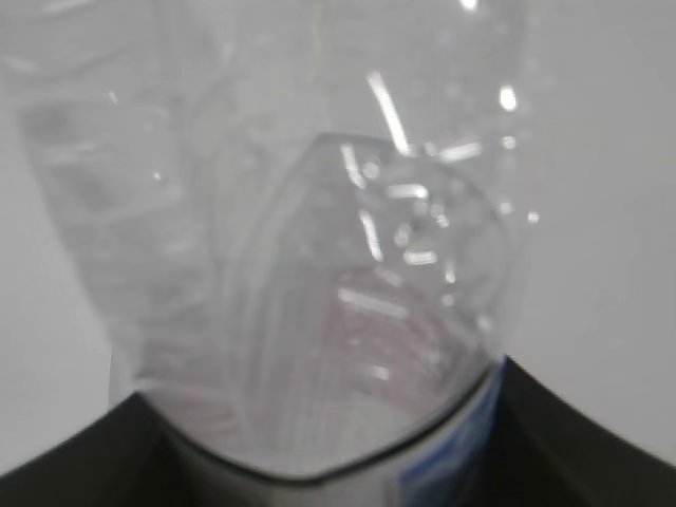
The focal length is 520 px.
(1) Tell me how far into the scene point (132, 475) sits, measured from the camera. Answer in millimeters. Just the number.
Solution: 66
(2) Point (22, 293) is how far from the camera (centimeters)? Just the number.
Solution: 34
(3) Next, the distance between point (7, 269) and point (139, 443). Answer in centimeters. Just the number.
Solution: 32
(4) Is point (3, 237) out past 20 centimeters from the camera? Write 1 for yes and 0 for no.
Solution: 1
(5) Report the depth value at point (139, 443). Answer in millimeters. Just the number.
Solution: 73
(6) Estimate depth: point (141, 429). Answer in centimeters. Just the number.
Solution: 8
